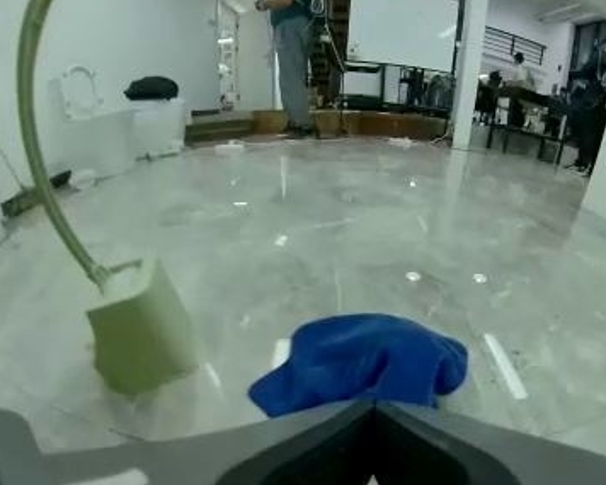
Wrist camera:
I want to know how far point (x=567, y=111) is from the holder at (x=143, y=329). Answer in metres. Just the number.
4.14
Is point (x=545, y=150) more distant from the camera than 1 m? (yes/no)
Yes
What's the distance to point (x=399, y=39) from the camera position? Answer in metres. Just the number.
2.22
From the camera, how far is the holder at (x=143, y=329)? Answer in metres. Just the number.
0.23
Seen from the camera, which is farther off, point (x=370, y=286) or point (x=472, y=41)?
point (x=472, y=41)
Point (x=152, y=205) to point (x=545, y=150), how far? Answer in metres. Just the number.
4.21
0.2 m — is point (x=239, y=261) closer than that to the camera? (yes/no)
No
